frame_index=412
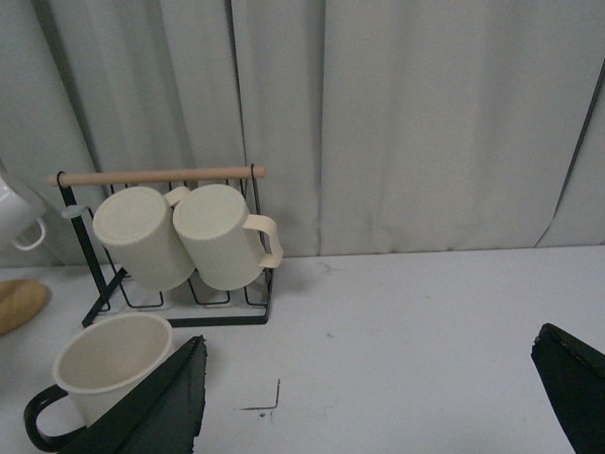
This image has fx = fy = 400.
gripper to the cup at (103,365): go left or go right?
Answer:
Left.
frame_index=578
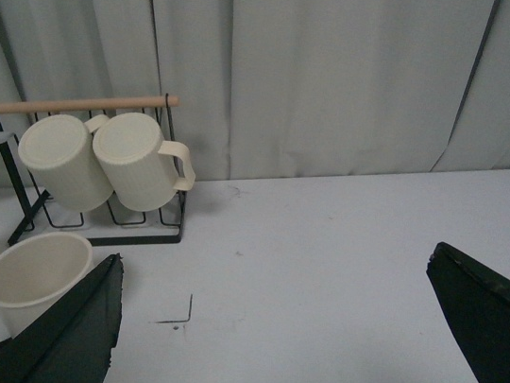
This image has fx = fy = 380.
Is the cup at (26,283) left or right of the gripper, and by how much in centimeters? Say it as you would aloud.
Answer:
Left: twenty-one centimetres.
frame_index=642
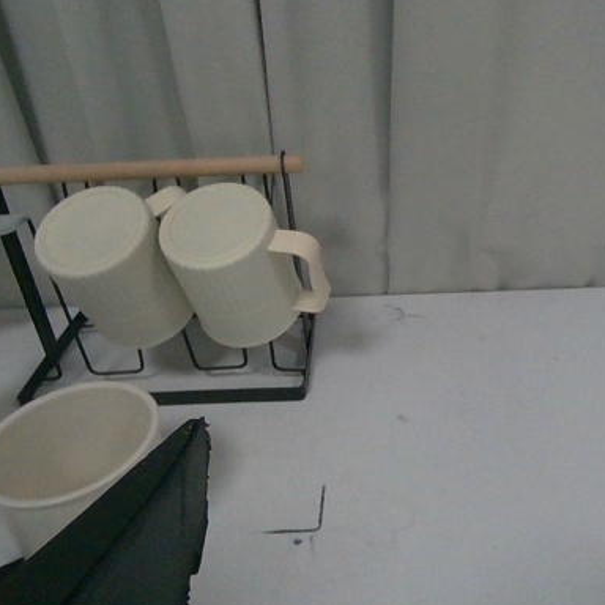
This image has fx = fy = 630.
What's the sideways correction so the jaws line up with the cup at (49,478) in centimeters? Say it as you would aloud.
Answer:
Left: twenty-one centimetres.
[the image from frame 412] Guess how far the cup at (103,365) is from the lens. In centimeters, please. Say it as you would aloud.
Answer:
Thirty-eight centimetres.
